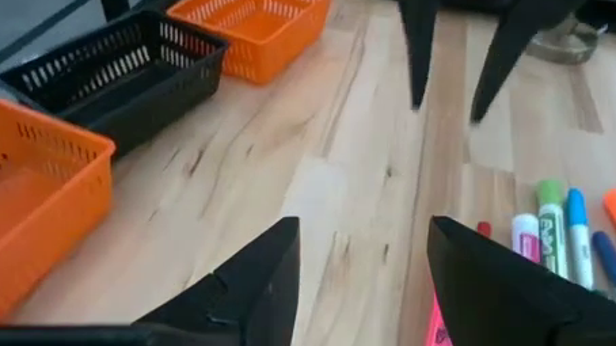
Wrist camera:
[request] Could you estimate how far the point at 339,21 is from the camera?
(1) 533 millimetres
(2) 1004 millimetres
(3) 283 millimetres
[reply] (1) 533 millimetres
[request] Report the depth value at the point at 391,160.
(1) 369 millimetres
(2) 206 millimetres
[reply] (1) 369 millimetres
[request] At what distance from the camera does the point at 38,132 appear?
(1) 318 millimetres
(2) 75 millimetres
(3) 37 millimetres
(4) 155 millimetres
[reply] (1) 318 millimetres
[request] How far into the scene is the point at 106,132, counting from the camera?
(1) 326 millimetres
(2) 711 millimetres
[reply] (1) 326 millimetres
[request] The point at 443,305 and the point at 398,23: which of them is farther from the lens?
(1) the point at 443,305
(2) the point at 398,23
[reply] (2) the point at 398,23
[request] Give me the depth of the point at 575,171.
(1) 363 millimetres
(2) 1309 millimetres
(3) 690 millimetres
(4) 192 millimetres
[reply] (1) 363 millimetres
